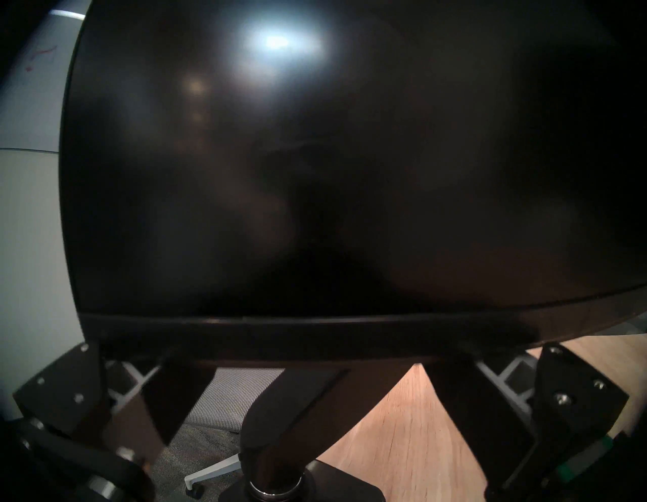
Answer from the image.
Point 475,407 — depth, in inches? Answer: approximately 2.4 in
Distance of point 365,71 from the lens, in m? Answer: approximately 0.041 m
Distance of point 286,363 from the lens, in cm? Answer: approximately 6.0 cm
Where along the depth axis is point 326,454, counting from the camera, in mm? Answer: approximately 217 mm
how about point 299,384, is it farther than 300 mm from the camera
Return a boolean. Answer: false
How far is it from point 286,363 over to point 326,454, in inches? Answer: approximately 9.2 in
